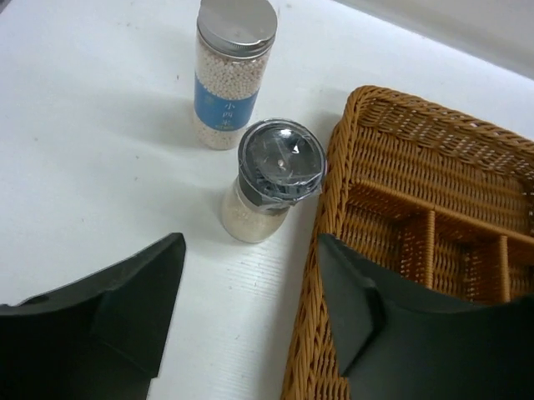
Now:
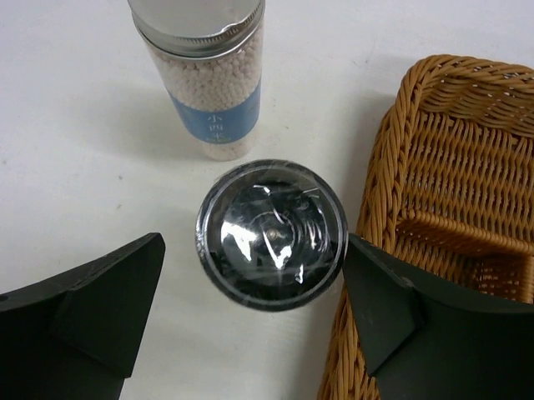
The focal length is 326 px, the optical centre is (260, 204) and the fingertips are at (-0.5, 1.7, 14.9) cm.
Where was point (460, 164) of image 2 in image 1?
[386, 162]
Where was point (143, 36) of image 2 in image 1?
[199, 31]
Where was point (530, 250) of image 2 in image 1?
[430, 206]
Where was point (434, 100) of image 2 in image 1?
[367, 117]
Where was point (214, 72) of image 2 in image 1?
[243, 68]
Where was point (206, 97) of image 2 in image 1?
[231, 87]
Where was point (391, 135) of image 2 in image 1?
[342, 134]
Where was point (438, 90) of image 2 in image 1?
[370, 109]
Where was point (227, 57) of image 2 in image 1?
[252, 60]
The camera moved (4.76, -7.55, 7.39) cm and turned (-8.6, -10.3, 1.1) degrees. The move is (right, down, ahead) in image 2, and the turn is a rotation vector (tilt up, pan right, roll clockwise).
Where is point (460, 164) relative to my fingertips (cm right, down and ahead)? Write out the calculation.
Same point in image 1: (386, 162)
Lens distortion: small
Corrected for the turn = (386, 162) rotated by (8.6, 10.3, -1.1) degrees = (464, 101)
Parallax in y = 101 - 164 = -63 px
Pixels from centre = 101 - 204 = -103 px
Depth = (focal length × move down - pixels from centre × move ahead) / parallax = (326 × (-7.55) - (-103) × 7.39) / (-63) = (-2461.3 - (-761.17)) / (-63) = -1700.13 / (-63) = 27.0 cm
Right of the camera ≈ 16.7 cm
Down from the camera ≈ -3.4 cm
From the fingertips = (right, down, depth) - fingertips = (16.7, -3.4, 27.0) - (-0.5, 1.7, 14.9) = (17.2, -5.1, 12.1) cm
Between the fingers? no
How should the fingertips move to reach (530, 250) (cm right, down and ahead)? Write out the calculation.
Same point in image 1: (430, 206)
Lens distortion: small
Corrected for the turn = (430, 206) rotated by (8.6, 10.3, -1.1) degrees = (516, 149)
Parallax in y = 149 - 250 = -101 px
Pixels from centre = 149 - 204 = -55 px
Depth = (focal length × move down - pixels from centre × move ahead) / parallax = (326 × (-7.55) - (-55) × 7.39) / (-101) = (-2461.3 - (-406.45)) / (-101) = -2054.85 / (-101) = 20.3 cm
Right of the camera ≈ 17.0 cm
Down from the camera ≈ 2.9 cm
From the fingertips = (right, down, depth) - fingertips = (17.0, 2.9, 20.3) - (-0.5, 1.7, 14.9) = (17.5, 1.2, 5.4) cm
Between the fingers? no
